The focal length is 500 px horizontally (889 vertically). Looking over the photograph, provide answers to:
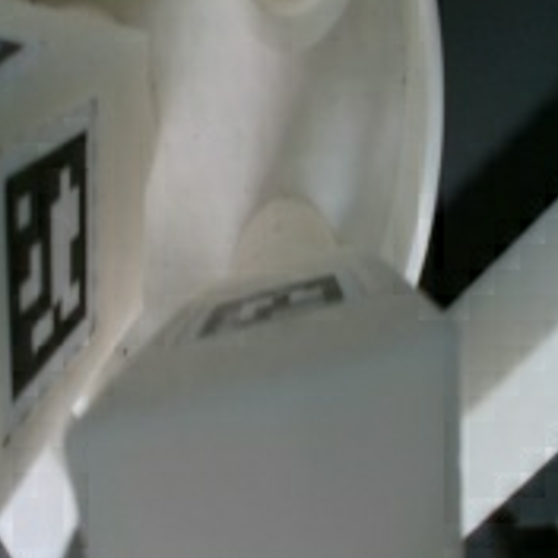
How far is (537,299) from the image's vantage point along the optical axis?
134mm

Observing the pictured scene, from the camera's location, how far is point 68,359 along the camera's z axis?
3.45 inches

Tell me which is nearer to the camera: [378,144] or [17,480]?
[17,480]

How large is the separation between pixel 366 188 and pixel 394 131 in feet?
0.04

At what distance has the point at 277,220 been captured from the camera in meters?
0.13

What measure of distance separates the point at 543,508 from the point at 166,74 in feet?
0.50

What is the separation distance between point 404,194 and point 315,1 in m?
0.03

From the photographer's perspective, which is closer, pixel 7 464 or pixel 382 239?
pixel 7 464

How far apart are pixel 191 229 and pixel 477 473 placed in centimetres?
8.5

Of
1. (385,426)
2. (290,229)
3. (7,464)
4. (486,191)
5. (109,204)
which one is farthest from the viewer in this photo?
(486,191)

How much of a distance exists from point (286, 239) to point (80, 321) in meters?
0.05

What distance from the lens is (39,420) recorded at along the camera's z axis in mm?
81

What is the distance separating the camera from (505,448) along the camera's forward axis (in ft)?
0.43

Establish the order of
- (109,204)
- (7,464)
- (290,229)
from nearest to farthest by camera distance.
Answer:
(7,464) < (109,204) < (290,229)

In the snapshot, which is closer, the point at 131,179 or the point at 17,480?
the point at 17,480

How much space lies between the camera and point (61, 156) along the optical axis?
8.2 cm

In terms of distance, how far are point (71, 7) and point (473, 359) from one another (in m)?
0.12

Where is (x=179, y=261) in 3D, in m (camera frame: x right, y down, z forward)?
(-0.027, -0.003, 0.135)

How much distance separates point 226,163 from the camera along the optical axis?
13.0 cm

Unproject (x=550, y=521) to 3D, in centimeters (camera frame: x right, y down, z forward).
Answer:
(9.8, 4.9, 17.7)

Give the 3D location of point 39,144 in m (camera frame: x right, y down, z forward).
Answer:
(-0.035, -0.011, 0.076)

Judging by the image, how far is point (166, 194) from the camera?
0.429 ft

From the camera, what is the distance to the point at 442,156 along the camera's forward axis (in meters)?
0.14
